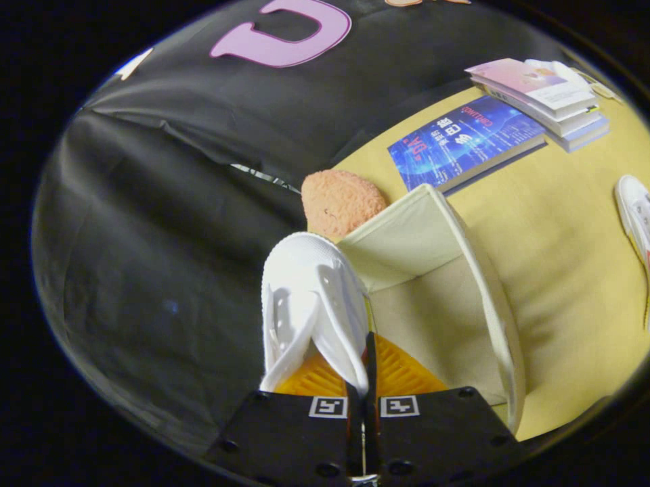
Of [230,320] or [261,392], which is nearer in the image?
[261,392]

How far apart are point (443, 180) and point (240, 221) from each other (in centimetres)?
50.2

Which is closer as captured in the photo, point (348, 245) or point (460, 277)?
point (348, 245)

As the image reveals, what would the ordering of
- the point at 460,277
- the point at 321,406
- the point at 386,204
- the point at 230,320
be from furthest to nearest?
the point at 230,320 > the point at 386,204 > the point at 460,277 > the point at 321,406

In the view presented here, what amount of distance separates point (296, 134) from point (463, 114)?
1.447 ft

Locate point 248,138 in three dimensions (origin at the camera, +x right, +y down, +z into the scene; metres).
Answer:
(-0.233, -0.345, 0.550)

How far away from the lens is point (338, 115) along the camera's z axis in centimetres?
51.6

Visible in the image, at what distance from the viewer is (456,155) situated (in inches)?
10.58

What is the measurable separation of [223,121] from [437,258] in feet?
2.13

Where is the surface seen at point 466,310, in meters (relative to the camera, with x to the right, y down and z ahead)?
(0.170, 0.095, 0.220)

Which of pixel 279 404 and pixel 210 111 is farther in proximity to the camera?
pixel 210 111

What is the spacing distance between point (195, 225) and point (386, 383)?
0.56 m

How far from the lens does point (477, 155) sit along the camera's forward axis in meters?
0.24

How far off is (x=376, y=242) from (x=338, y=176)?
21.7 centimetres

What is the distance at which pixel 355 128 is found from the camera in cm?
55.7

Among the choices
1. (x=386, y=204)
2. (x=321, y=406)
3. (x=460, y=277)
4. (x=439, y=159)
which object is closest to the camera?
(x=321, y=406)

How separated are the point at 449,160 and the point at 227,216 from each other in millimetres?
532

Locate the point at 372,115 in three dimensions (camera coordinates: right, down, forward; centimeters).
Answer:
(11.5, -41.7, 51.7)

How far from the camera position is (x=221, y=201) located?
1.827ft

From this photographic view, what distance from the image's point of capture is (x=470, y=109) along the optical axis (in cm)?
26.7

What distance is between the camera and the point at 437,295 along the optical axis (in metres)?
0.26

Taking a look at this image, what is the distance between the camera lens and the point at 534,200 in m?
0.19

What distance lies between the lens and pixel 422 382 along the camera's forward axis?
76 mm
